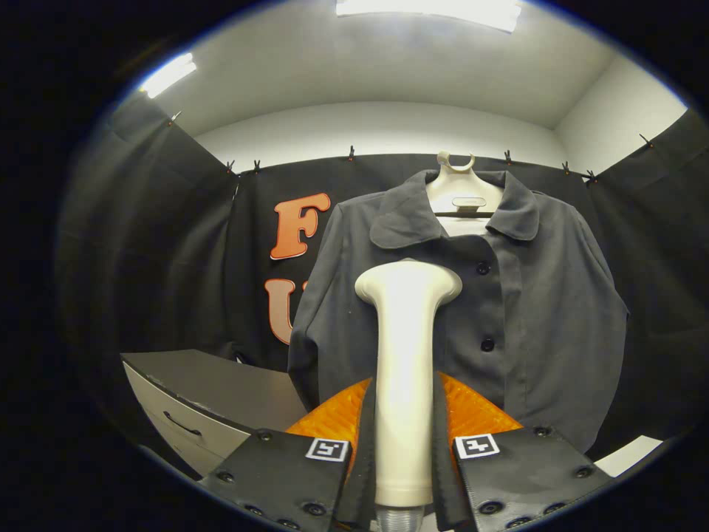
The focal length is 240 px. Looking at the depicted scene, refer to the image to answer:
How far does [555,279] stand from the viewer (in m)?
0.226

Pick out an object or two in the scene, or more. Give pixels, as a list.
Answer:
- garment steamer (405,355)

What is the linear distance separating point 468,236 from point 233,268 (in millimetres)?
1096

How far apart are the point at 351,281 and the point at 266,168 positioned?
1283 millimetres

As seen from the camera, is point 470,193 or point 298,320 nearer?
point 298,320

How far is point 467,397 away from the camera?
3.68 inches

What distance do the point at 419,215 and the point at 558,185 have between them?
113.7 cm

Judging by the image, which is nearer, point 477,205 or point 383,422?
point 383,422

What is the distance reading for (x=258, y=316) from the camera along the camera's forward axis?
1.024 meters

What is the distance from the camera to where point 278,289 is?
100.9cm

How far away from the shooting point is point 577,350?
0.601ft

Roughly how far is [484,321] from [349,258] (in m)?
0.183

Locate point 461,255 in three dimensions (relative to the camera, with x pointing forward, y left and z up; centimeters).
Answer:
(25.6, -12.1, 1.5)

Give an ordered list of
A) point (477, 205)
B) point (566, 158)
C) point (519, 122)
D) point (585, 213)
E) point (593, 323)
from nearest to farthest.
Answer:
point (593, 323) → point (477, 205) → point (585, 213) → point (566, 158) → point (519, 122)

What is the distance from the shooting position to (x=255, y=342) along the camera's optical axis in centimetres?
100.5

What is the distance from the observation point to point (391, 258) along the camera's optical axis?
11.39 inches

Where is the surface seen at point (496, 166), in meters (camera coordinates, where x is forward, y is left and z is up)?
(0.930, -0.655, 0.570)

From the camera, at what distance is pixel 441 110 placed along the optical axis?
1.422 metres
